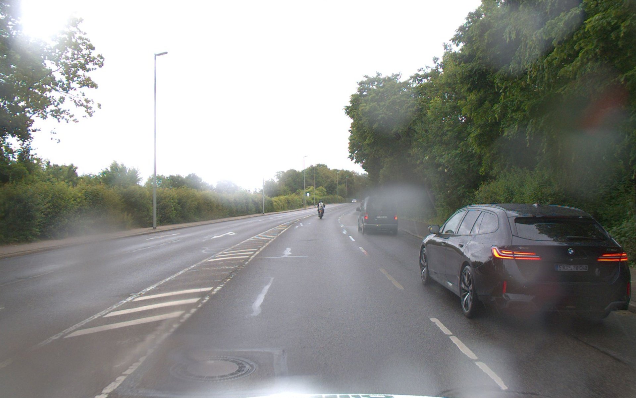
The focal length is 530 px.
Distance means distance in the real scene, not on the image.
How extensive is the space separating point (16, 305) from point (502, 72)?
48.2 feet

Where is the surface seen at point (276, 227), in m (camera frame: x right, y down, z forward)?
(-2.75, 1.76, 31.70)

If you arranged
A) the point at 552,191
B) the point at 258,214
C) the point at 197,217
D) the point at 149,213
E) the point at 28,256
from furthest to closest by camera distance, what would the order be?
1. the point at 258,214
2. the point at 197,217
3. the point at 149,213
4. the point at 28,256
5. the point at 552,191

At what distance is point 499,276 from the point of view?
6.30m

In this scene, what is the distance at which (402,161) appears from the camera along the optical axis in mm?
35773

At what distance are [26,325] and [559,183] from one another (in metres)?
14.1

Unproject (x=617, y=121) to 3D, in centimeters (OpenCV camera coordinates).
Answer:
(548, -132, 995)

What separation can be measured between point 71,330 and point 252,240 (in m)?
14.6

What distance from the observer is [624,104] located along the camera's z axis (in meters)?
10.3

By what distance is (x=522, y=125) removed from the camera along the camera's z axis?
53.4 ft

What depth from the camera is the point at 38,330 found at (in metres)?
6.44

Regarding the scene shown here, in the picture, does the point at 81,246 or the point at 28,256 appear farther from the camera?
the point at 81,246

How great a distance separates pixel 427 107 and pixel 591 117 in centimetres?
2057

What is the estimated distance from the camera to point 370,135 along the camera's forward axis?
34.9m

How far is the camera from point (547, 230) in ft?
19.8

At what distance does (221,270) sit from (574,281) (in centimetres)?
778

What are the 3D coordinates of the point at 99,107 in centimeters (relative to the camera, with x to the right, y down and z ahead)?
(-838, -315, 2006)

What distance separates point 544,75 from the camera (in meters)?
15.6

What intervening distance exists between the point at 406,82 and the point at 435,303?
2940cm

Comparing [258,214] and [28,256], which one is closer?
[28,256]

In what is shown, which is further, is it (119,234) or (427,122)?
(427,122)

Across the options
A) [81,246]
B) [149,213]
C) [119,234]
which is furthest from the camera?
[149,213]

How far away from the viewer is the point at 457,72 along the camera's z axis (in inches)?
744
